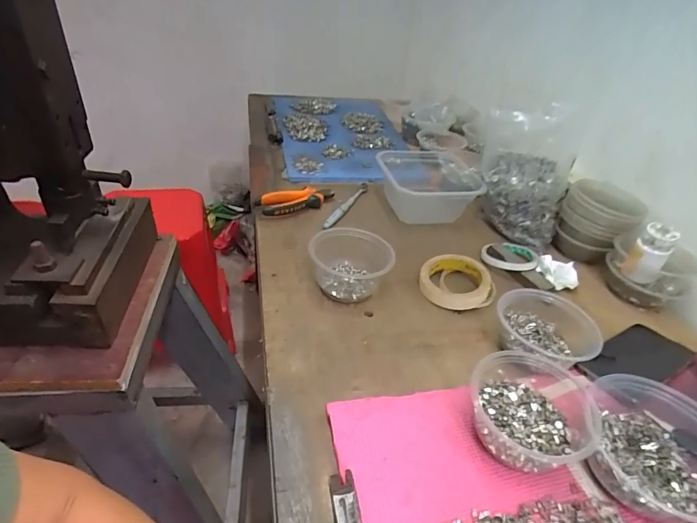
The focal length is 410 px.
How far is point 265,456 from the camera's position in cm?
104.6

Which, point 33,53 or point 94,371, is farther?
point 94,371

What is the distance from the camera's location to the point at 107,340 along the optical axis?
493 mm

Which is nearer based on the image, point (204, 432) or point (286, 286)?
point (286, 286)

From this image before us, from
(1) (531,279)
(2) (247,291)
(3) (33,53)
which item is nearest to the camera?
(3) (33,53)

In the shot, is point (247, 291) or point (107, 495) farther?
point (247, 291)

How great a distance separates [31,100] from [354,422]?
451 millimetres

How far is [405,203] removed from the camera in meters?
0.736

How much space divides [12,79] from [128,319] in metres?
0.297

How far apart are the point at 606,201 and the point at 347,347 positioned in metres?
0.522

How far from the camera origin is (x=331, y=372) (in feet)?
1.529

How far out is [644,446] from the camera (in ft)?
1.355

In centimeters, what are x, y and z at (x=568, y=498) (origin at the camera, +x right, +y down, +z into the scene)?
(20.0, 21.5, 37.1)

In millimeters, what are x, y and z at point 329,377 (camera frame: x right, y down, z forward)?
(-22, 130, 461)

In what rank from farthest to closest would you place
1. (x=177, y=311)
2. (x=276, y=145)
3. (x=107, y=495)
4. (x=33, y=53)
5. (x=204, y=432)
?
(x=204, y=432) → (x=276, y=145) → (x=177, y=311) → (x=33, y=53) → (x=107, y=495)

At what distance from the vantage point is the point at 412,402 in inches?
17.14

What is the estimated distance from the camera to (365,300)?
1.842 ft

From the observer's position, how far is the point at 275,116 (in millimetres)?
1019

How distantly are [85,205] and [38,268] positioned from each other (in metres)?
0.091

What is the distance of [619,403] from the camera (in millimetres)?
455

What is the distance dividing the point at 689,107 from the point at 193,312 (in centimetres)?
96.4

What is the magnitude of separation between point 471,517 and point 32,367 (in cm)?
49.6

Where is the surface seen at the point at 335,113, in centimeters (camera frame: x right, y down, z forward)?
(-3.7, -41.7, 115.2)
